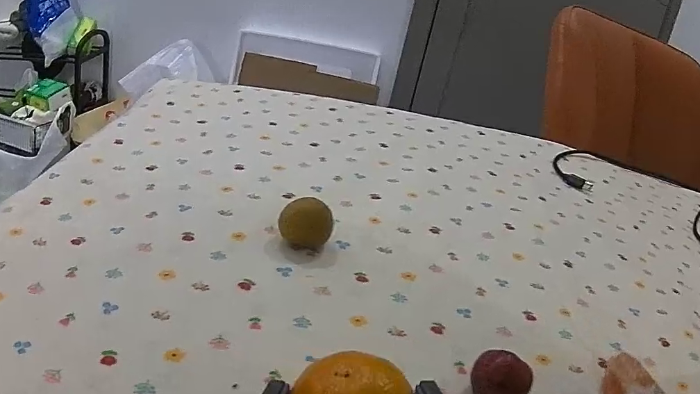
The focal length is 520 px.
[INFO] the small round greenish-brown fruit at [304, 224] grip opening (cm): 3
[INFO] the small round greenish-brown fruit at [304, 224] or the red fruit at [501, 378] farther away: small round greenish-brown fruit
